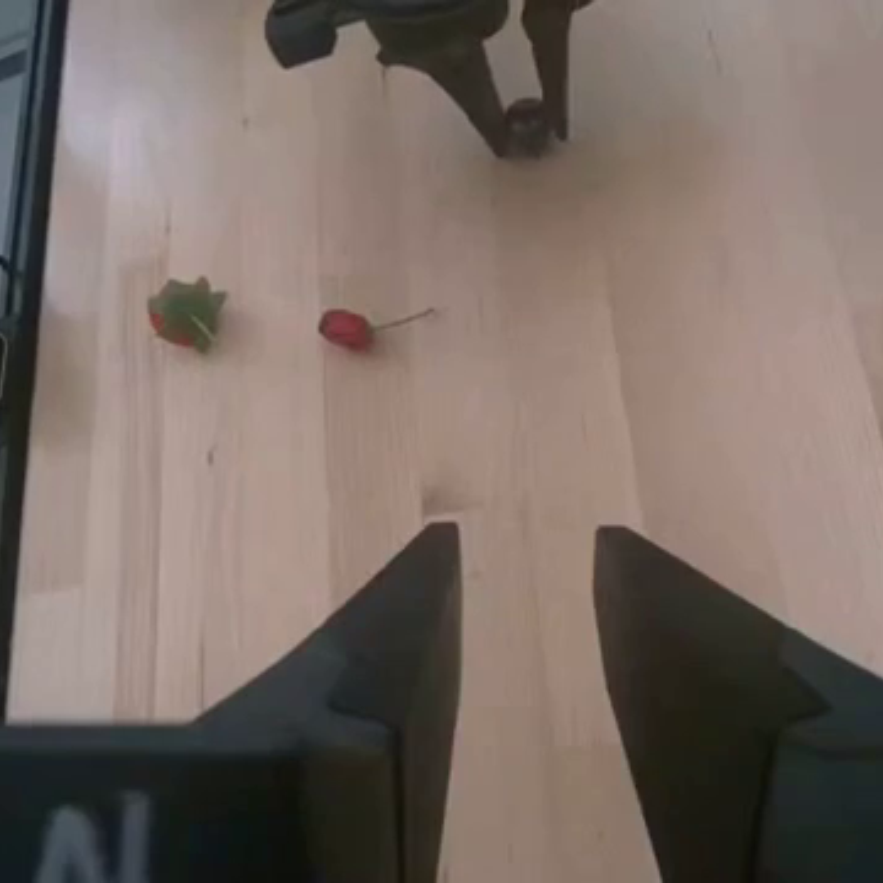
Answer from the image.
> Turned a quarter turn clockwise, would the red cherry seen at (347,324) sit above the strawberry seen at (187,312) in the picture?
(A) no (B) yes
A
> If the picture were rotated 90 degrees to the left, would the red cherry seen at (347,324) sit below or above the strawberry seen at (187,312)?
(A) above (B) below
A
